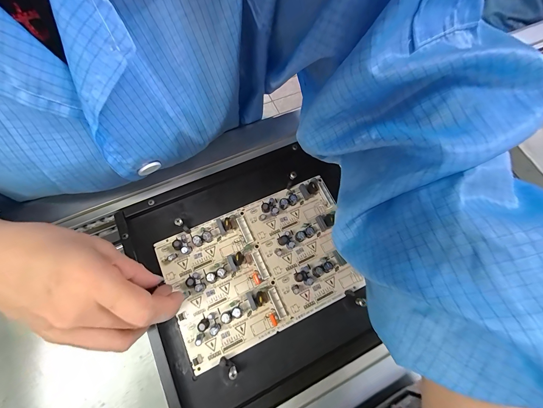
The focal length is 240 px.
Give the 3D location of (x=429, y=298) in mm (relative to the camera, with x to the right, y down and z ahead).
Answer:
(73, 44, 114)

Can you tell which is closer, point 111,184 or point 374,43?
point 374,43

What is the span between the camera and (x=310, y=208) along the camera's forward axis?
0.293 m

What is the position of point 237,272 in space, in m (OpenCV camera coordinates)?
(-0.037, 0.074, 0.264)

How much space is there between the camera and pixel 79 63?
0.442ft

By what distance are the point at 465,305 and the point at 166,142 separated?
217mm

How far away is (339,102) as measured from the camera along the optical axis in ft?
0.522

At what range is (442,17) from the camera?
13.8 centimetres

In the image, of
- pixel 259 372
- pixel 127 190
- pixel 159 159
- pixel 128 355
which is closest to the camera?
pixel 159 159

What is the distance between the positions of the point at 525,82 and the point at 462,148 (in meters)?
0.058

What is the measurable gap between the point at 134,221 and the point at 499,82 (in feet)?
1.044

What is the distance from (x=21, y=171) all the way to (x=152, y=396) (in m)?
0.301

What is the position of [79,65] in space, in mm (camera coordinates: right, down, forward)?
(-108, -78, 135)

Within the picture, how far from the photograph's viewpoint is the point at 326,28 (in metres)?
0.143

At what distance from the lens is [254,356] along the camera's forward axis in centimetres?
24.1

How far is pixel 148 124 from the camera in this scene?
7.23 inches

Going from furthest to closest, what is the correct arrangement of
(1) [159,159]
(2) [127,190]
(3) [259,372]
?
(2) [127,190]
(3) [259,372]
(1) [159,159]

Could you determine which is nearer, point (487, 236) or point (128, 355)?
point (487, 236)

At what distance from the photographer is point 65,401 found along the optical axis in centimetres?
30.2

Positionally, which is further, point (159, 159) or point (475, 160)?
point (159, 159)

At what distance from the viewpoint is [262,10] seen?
0.171m

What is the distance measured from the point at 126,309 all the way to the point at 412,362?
0.563 feet

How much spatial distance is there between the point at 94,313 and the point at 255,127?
25.7cm
